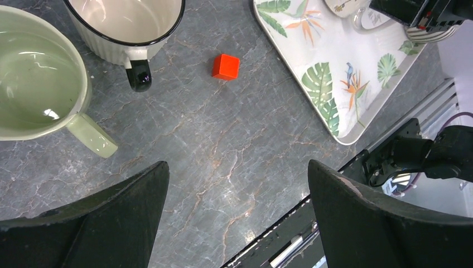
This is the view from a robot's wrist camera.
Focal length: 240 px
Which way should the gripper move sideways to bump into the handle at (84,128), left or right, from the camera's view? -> left
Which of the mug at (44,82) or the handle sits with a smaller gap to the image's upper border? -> the mug
